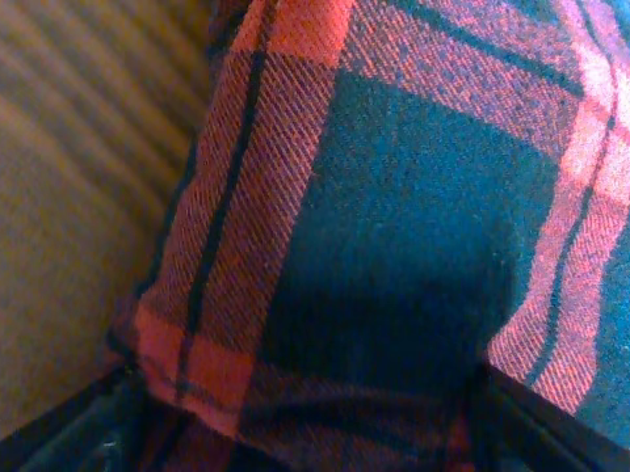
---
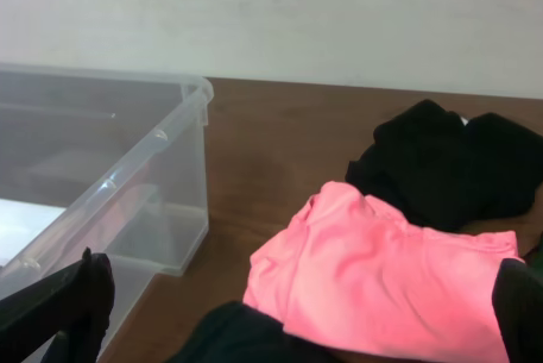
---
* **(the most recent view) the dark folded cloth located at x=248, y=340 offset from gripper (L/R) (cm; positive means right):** -3.3
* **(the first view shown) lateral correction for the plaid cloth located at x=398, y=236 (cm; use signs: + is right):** 2.0
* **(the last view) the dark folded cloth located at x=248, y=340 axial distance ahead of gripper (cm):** 9.1
